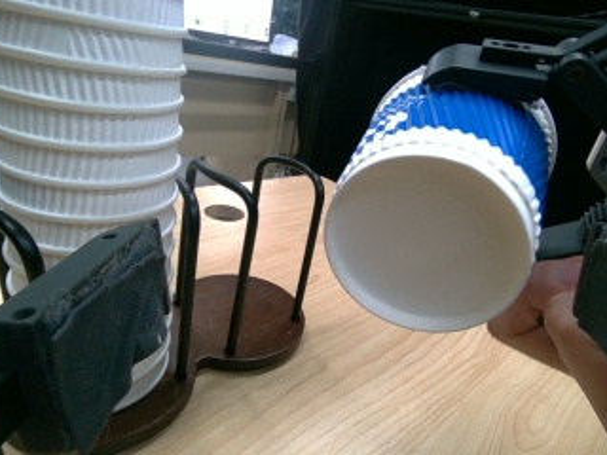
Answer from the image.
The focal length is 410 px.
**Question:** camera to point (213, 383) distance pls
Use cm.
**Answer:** In camera coordinates, point (213, 383) has a depth of 27.1 centimeters.

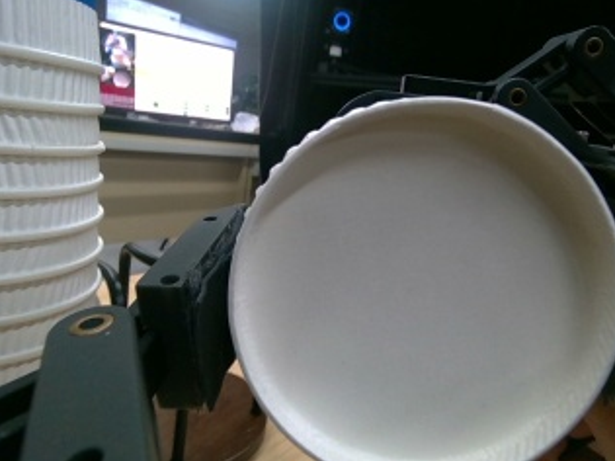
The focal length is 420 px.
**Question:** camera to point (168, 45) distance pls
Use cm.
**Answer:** In camera coordinates, point (168, 45) has a depth of 191.9 centimeters.

